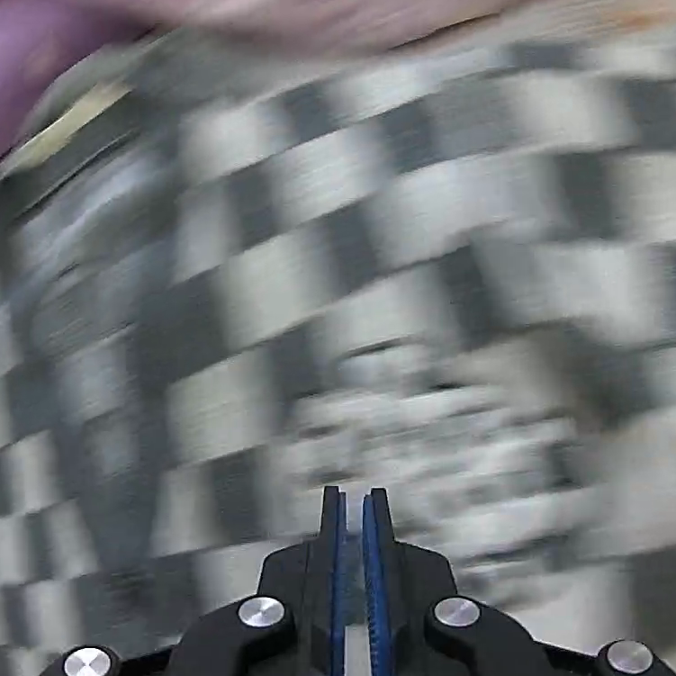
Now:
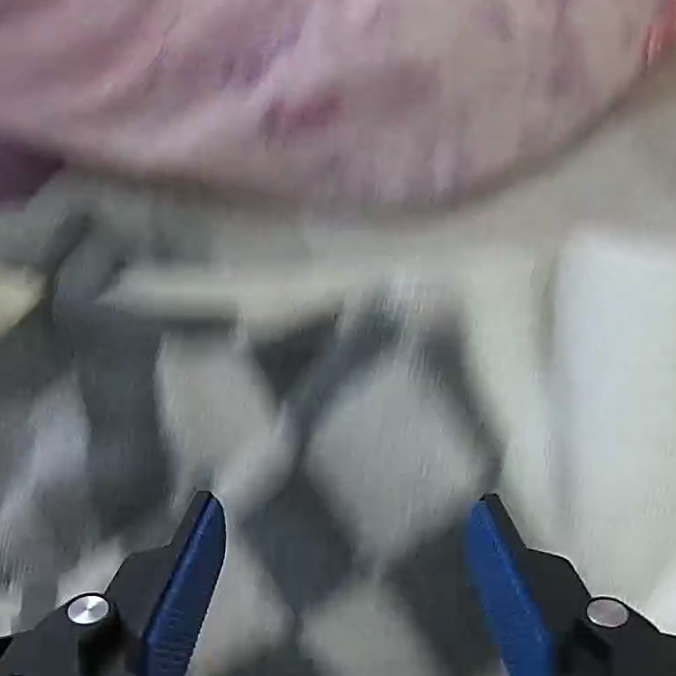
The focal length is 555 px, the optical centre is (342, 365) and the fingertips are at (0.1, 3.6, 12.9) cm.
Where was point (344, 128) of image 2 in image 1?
out of view
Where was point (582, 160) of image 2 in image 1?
[513, 19]
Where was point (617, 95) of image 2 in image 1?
out of view
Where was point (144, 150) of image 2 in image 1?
[216, 8]
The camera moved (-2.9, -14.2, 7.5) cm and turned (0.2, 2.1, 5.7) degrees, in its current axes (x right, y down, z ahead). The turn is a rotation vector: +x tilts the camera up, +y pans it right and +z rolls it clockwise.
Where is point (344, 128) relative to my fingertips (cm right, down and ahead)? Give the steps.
In image 1: out of view, so can't triangulate
Depth by eye: about 22.8 cm
Right of the camera: about 0.1 cm
Down from the camera: about -10.4 cm
From the fingertips = (right, down, depth) - fingertips = (0.1, -10.4, 22.8) - (0.1, 3.6, 12.9) = (0.0, -14.0, 9.9) cm
Between the fingers? no
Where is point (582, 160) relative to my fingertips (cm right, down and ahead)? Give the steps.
In image 1: (513, 19)
Lens distortion: too large to triangulate
Depth by eye: about 22.8 cm
Right of the camera: about 11.2 cm
Down from the camera: about -9.5 cm
From the fingertips = (right, down, depth) - fingertips = (11.2, -9.5, 22.8) - (0.1, 3.6, 12.9) = (11.1, -13.1, 9.9) cm
Between the fingers? no
